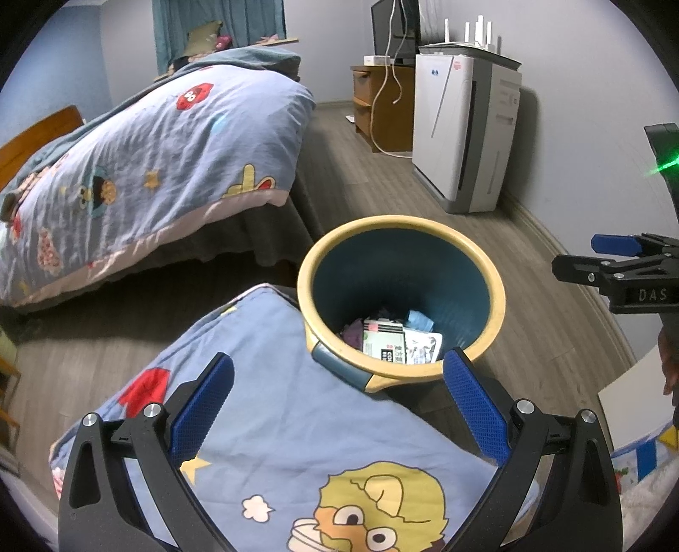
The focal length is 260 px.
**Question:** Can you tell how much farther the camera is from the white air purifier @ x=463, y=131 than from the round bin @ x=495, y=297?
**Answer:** 36.6 cm

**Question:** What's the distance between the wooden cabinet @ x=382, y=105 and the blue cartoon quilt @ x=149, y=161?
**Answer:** 114.6 cm

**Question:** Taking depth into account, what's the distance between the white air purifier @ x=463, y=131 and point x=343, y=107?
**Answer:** 224.0 cm

